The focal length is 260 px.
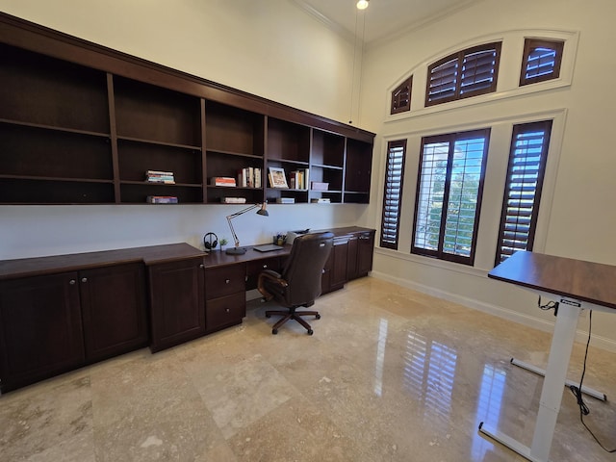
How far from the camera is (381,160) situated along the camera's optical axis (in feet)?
14.5

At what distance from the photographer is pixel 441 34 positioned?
360cm

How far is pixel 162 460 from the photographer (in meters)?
1.42

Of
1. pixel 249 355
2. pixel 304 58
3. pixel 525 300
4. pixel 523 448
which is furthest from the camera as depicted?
pixel 304 58

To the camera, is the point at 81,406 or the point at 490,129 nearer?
the point at 81,406

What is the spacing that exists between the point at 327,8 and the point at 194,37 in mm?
2033

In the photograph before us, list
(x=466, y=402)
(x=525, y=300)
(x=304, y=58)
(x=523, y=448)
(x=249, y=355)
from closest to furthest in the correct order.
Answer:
1. (x=523, y=448)
2. (x=466, y=402)
3. (x=249, y=355)
4. (x=525, y=300)
5. (x=304, y=58)

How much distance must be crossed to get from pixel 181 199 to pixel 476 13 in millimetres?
4293

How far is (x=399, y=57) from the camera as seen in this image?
4.07 metres

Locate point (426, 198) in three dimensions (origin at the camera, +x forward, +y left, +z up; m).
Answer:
(3.88, -1.78, 0.48)

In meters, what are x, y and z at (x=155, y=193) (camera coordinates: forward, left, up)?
(2.66, 1.57, 0.38)

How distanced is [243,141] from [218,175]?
546mm

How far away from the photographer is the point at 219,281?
262 cm

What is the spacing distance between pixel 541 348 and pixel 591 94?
103 inches

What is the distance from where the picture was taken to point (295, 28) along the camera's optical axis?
3555 mm

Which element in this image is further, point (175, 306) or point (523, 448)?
point (175, 306)

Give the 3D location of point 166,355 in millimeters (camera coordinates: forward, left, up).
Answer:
(2312, 1262, -1115)

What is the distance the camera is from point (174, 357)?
90.2 inches

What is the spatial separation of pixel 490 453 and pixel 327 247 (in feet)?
5.99

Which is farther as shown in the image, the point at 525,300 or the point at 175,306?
the point at 525,300

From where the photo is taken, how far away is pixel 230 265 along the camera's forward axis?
8.74 ft

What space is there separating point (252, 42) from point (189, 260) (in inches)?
107

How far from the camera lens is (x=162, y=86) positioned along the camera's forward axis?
2.32 metres
